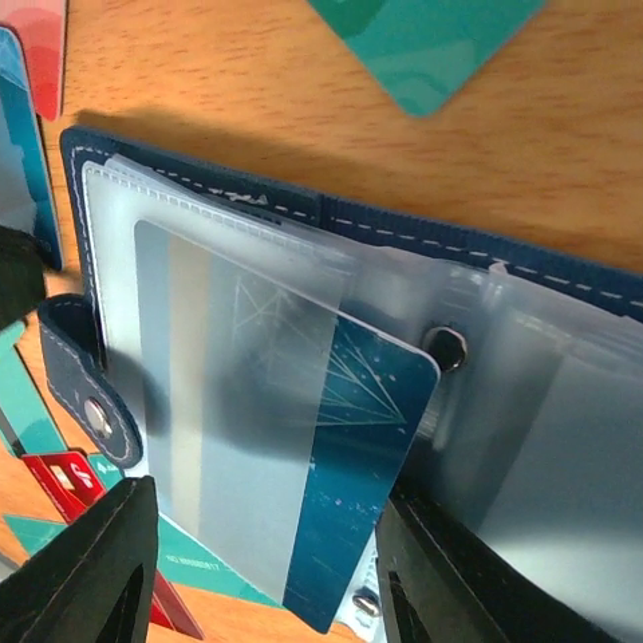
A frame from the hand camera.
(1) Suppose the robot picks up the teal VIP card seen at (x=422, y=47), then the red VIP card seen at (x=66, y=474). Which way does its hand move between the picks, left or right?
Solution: Left.
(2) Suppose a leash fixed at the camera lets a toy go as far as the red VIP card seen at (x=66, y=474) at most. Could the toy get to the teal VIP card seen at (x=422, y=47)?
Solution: Yes.
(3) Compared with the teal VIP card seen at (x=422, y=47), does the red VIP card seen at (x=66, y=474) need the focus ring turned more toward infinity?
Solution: Yes.
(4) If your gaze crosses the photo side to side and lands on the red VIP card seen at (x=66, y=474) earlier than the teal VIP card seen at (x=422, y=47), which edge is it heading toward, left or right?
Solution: Right.
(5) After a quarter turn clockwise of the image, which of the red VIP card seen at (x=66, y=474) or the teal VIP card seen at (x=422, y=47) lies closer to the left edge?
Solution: The red VIP card.
